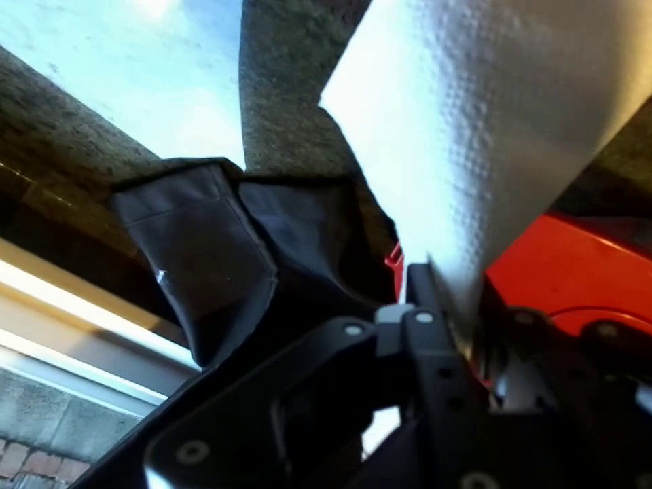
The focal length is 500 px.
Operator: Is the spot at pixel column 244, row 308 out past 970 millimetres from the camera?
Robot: Nope
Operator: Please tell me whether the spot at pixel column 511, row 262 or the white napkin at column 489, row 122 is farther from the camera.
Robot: The spot at pixel column 511, row 262
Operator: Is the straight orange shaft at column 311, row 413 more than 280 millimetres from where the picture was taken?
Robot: Not in the image
